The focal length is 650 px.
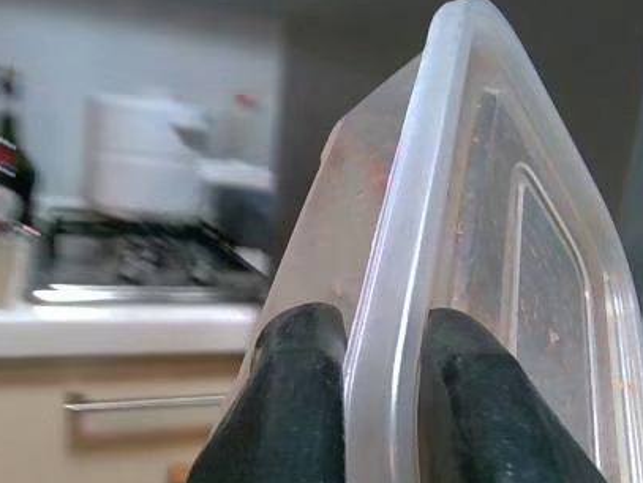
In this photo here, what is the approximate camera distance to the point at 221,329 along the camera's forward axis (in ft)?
2.179

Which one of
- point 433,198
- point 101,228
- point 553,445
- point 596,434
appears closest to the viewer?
point 553,445

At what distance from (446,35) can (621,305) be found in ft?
0.408

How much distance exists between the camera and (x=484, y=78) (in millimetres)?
155

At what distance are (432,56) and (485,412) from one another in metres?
0.084

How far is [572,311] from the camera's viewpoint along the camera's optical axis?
0.651 feet

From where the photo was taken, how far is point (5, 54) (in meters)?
1.034

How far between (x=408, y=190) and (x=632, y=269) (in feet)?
0.597

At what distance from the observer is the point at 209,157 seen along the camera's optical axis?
0.970m

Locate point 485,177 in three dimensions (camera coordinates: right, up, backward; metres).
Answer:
(0.039, 0.015, -0.153)

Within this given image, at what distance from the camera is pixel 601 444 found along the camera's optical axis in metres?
0.181

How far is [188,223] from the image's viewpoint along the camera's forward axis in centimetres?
96.1

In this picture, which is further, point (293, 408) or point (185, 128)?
point (185, 128)

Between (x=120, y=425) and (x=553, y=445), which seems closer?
(x=553, y=445)

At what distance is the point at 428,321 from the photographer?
0.278ft

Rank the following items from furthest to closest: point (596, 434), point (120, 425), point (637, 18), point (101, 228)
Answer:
point (101, 228)
point (120, 425)
point (637, 18)
point (596, 434)

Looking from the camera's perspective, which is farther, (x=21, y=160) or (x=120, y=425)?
(x=21, y=160)

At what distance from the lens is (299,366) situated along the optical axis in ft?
0.237

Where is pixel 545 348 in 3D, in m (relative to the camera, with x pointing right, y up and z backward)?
(0.063, -0.030, -0.180)

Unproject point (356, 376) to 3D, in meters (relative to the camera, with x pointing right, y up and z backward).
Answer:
(0.004, -0.016, -0.077)

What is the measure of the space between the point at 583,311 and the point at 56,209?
2.988 ft

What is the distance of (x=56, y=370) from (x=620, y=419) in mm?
557

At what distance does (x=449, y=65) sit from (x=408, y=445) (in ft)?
0.257
